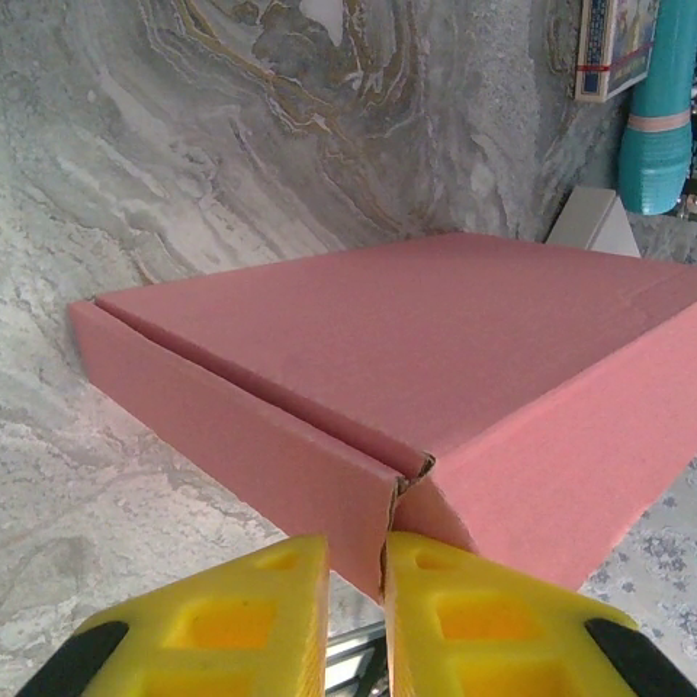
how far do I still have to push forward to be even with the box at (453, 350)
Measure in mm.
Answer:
~53 millimeters.
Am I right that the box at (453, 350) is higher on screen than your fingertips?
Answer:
Yes.
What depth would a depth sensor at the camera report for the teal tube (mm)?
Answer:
~360 millimeters.
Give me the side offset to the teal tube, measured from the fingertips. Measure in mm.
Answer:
Right 196 millimeters.
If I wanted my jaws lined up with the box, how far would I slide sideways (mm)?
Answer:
Right 24 millimeters.
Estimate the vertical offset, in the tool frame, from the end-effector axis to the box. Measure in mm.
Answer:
Up 13 millimeters.
